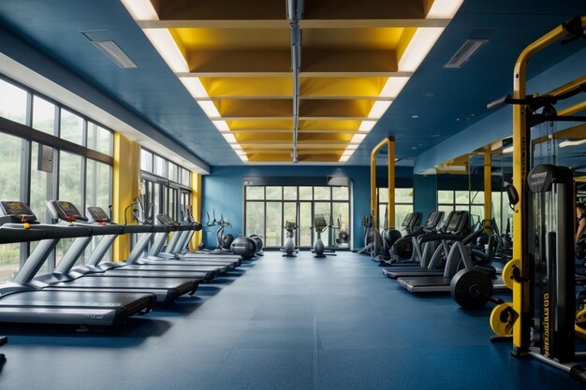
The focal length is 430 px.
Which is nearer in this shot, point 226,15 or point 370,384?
point 370,384

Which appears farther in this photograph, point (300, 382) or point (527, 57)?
point (527, 57)

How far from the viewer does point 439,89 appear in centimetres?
650

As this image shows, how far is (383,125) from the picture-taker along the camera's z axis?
29.5 ft

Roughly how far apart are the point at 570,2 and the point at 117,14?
4.32 metres

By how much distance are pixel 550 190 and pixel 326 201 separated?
12.4 metres

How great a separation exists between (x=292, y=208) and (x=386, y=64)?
9911 millimetres

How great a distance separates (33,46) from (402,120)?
630cm

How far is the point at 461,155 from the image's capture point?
382 inches

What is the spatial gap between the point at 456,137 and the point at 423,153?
2.60m

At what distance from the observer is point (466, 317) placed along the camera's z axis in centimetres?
466

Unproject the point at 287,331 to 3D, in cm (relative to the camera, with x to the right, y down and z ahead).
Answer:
(-5, 129, 404)

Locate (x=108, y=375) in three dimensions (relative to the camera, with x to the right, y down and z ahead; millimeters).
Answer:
(-1261, 1232, 2904)

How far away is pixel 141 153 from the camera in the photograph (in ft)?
34.7

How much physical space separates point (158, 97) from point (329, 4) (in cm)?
380

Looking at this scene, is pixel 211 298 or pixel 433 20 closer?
pixel 433 20

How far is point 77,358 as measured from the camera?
128 inches

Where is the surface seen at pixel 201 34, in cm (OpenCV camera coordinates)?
(-117, -206, 545)

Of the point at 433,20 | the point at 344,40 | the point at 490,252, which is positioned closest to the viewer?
the point at 433,20

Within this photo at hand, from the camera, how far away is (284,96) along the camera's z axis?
6949 mm

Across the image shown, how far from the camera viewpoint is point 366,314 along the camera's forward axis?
4766 mm

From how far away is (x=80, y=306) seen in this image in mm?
4035

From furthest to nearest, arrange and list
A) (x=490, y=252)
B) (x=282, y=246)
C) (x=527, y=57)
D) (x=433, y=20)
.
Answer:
(x=282, y=246) > (x=490, y=252) > (x=433, y=20) > (x=527, y=57)
